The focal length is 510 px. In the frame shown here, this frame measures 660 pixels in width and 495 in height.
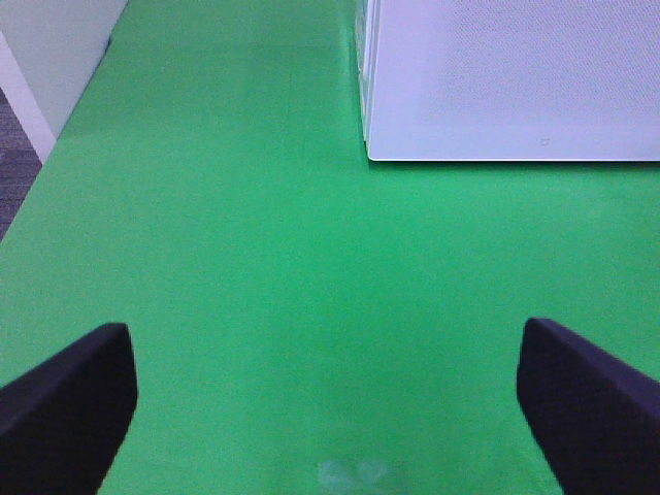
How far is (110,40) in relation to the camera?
0.687 meters

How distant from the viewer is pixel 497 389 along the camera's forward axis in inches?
14.53

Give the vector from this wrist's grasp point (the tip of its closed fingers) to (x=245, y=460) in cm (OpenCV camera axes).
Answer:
(-5.4, 12.3, 21.7)

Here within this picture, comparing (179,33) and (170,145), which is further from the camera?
(179,33)

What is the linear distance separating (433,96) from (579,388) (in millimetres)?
389

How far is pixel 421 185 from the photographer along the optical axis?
50.6cm

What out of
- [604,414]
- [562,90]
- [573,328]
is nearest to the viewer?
[604,414]

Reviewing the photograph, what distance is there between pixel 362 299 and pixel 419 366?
7.1cm

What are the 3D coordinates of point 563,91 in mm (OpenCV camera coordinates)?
(209, -119, 455)

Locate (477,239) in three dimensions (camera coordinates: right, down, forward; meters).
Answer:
(0.135, 0.013, 0.460)

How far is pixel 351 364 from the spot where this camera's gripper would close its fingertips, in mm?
272

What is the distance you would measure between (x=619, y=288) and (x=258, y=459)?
317mm

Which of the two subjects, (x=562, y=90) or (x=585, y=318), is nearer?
(x=585, y=318)

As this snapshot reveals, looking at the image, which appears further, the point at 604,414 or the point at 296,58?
the point at 296,58

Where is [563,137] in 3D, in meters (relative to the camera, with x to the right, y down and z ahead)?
(0.226, -0.084, 0.492)

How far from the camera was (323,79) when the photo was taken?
626 millimetres

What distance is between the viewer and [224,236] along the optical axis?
0.465m

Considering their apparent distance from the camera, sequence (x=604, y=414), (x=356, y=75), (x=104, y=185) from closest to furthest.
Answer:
1. (x=604, y=414)
2. (x=104, y=185)
3. (x=356, y=75)

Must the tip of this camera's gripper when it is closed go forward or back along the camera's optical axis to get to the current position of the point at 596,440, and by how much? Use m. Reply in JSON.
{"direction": "back", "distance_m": 0.028}

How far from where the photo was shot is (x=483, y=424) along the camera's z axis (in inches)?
13.91

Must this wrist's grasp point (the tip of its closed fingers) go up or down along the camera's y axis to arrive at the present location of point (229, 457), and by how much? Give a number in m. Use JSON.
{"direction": "down", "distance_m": 0.122}

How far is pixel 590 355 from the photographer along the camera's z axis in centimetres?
9.9

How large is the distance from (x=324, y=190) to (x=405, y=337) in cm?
17.4

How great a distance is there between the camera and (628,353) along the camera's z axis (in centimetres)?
38.7

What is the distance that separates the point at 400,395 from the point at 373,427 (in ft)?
0.100

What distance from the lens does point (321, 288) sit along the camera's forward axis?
1.402 feet

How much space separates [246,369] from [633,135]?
418 mm
